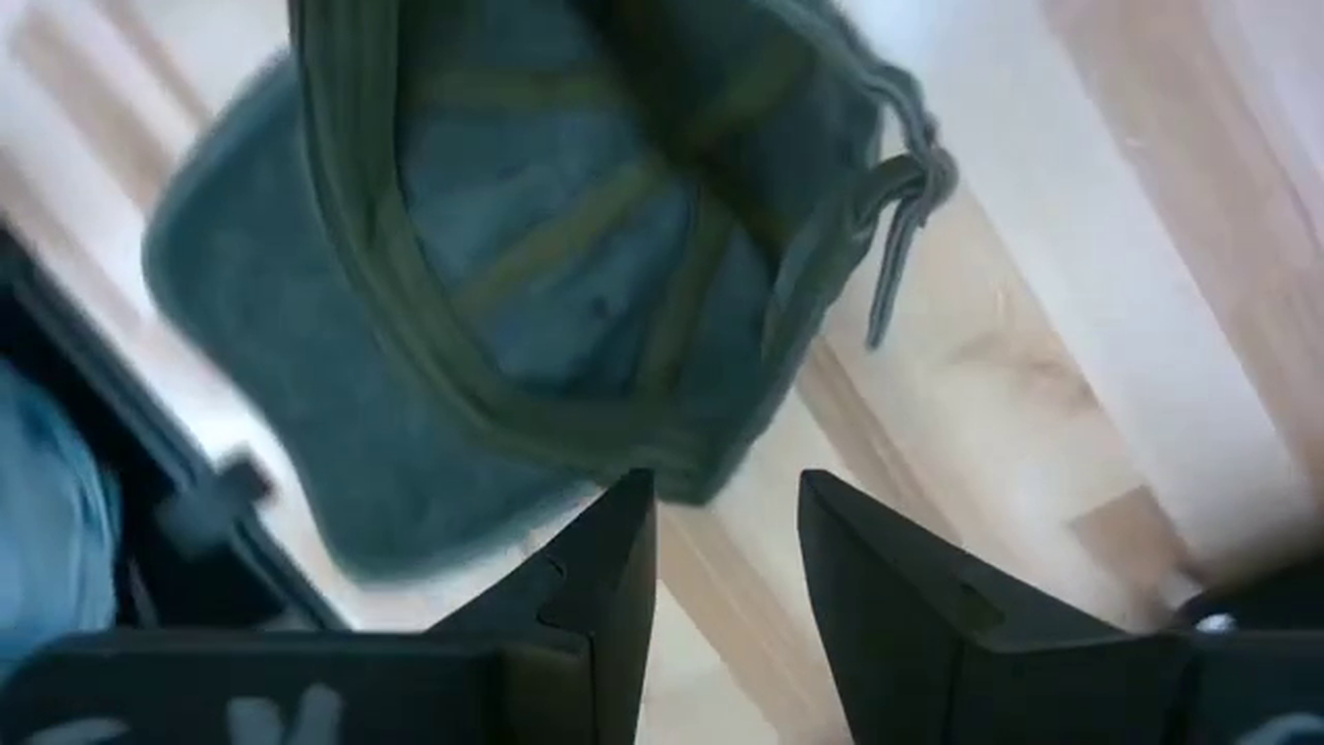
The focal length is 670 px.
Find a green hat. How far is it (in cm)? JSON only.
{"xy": [512, 230], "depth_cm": 23.8}
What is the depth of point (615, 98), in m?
0.229
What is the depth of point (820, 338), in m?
0.243
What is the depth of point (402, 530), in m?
0.244
